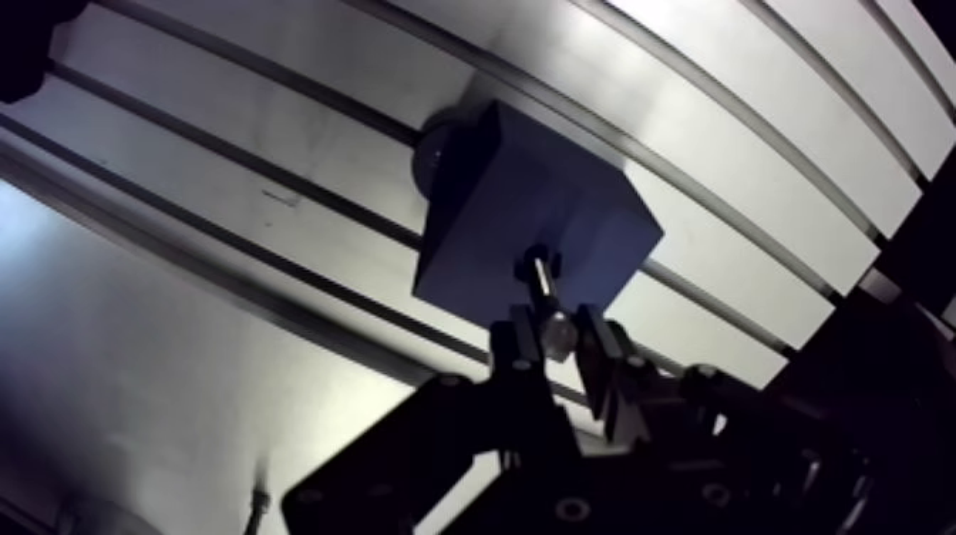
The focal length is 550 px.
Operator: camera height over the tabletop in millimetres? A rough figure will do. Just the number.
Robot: 255
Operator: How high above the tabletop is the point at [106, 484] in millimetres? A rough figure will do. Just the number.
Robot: 17
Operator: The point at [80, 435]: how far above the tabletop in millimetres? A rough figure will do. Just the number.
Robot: 16
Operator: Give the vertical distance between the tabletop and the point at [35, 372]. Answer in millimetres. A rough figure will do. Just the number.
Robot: 15
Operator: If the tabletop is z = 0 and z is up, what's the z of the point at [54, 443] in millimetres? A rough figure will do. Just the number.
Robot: 18
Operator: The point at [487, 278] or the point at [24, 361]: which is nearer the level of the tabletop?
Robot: point at [24, 361]
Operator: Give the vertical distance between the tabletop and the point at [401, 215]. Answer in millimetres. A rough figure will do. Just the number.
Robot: 0
